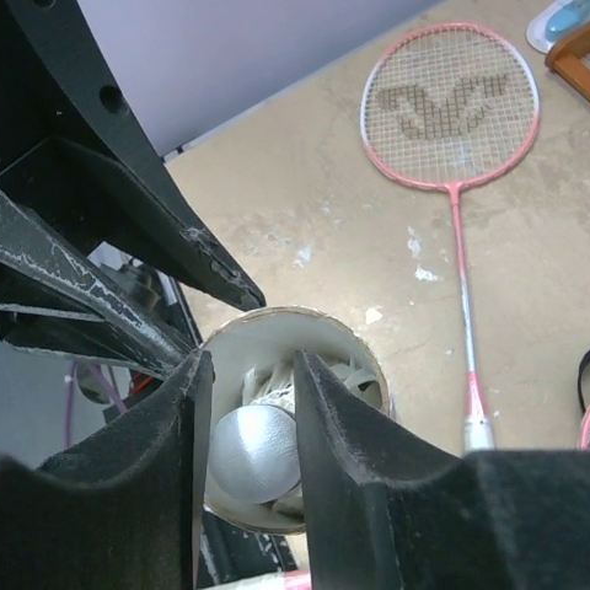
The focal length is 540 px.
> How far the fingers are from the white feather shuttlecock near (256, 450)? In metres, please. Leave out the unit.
0.025
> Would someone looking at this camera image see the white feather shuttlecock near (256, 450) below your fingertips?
yes
